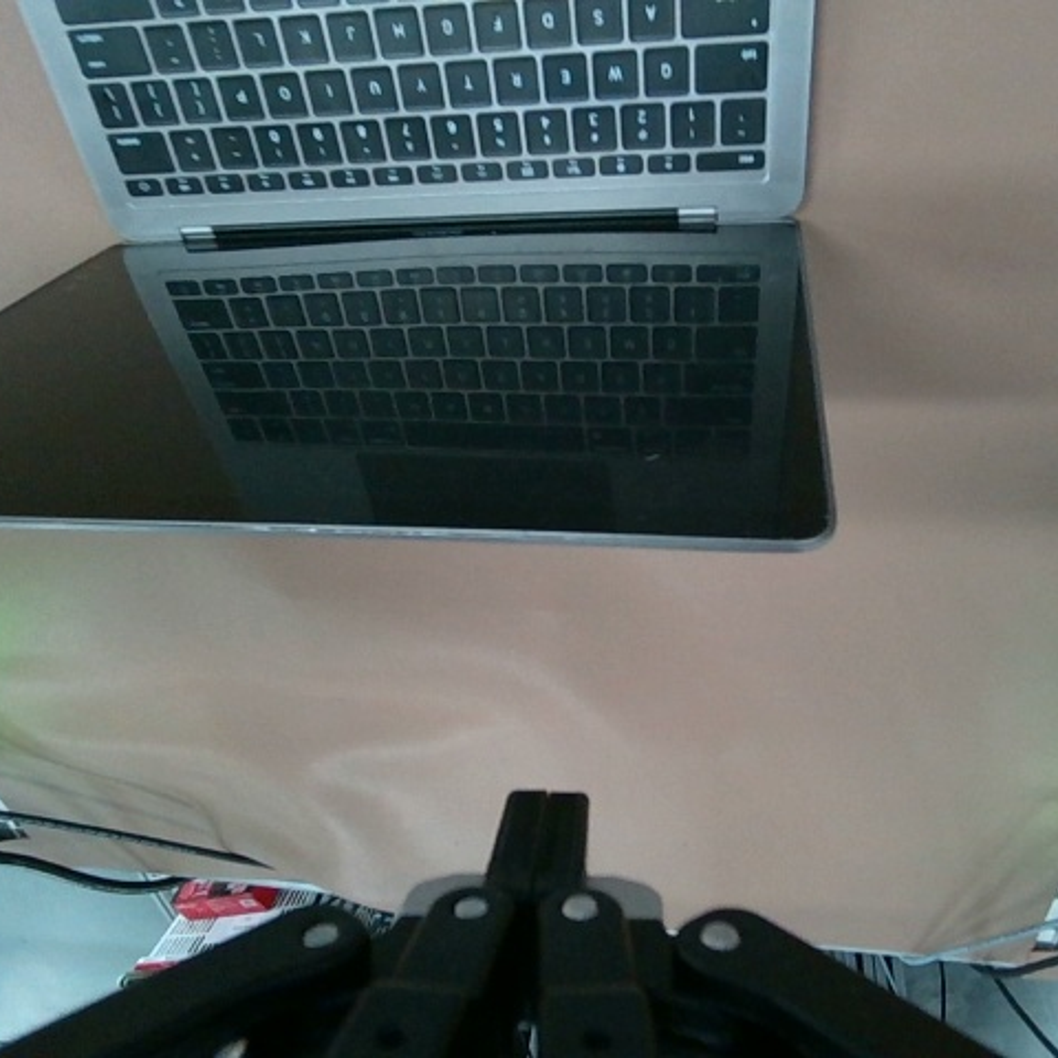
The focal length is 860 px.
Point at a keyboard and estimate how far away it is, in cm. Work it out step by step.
Location: (256, 100)
Endpoints: (91, 100), (768, 100)
Apparent size = 768 - 91 = 677 px
Real size ~ 27.4 cm
Depth = focal length * real size / apparent size = 860 * 27.4 / 677 = 34.8 cm
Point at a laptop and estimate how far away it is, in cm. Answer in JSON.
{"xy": [452, 274], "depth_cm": 32.6}
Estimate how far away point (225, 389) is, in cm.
26.3
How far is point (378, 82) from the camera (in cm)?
32.8
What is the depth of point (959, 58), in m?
0.305
